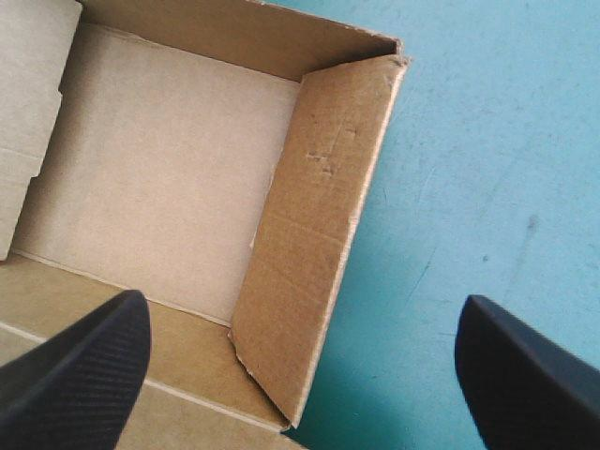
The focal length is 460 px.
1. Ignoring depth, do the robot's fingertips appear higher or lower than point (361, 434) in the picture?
Higher.
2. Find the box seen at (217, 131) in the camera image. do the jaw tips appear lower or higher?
Lower.
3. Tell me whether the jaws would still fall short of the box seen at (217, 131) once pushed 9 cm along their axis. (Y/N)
Y.
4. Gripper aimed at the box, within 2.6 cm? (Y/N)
N.
